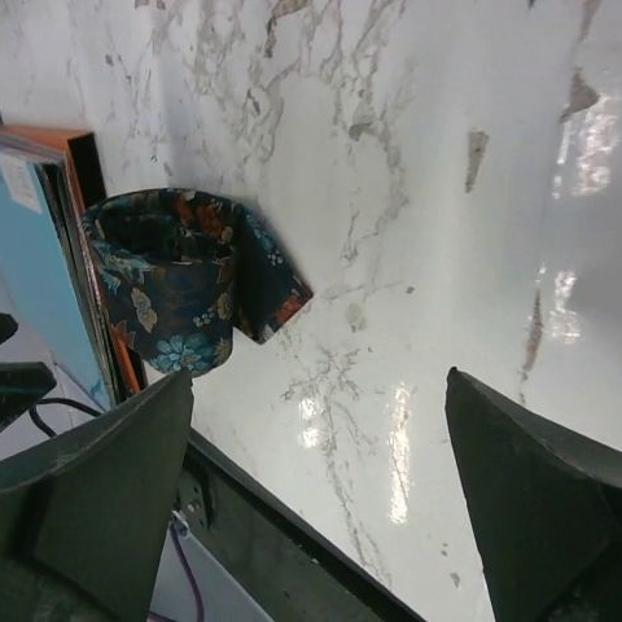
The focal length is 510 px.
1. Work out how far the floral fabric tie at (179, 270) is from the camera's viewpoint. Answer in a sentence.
I'd say 0.245 m.
